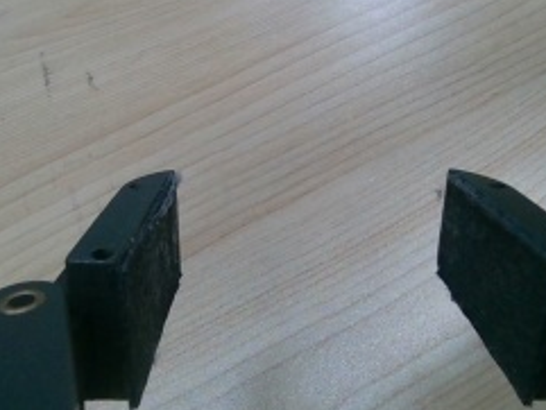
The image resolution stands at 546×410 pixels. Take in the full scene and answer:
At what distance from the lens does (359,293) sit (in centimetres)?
15.8

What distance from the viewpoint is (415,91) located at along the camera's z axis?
0.655ft

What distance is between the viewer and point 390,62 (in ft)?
0.69

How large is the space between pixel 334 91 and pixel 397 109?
0.03 m

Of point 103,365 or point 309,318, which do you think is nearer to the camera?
point 103,365

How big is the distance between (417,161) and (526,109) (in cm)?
4.8

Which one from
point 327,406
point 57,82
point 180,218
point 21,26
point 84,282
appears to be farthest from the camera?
point 21,26

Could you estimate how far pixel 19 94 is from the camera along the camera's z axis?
237mm

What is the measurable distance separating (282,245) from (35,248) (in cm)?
9.5

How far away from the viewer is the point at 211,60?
9.01 inches

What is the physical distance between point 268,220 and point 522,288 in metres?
0.11

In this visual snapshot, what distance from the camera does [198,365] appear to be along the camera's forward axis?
153 mm

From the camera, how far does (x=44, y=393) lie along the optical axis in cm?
5.2

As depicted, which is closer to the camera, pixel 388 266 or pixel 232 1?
pixel 388 266

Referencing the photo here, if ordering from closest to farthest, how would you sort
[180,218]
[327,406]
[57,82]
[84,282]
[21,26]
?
[84,282], [327,406], [180,218], [57,82], [21,26]

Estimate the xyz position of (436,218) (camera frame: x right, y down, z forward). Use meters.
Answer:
(0.055, 0.004, 0.168)

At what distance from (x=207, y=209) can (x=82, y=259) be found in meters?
0.11

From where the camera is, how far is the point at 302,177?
0.607 ft

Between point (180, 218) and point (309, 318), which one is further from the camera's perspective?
point (180, 218)

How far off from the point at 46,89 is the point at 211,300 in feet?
0.48

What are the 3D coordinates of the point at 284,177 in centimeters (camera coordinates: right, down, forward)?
(0.4, -1.0, 18.6)

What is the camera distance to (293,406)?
14.3 cm

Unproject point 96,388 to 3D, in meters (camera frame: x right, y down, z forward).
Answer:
(-0.027, 0.028, 0.076)
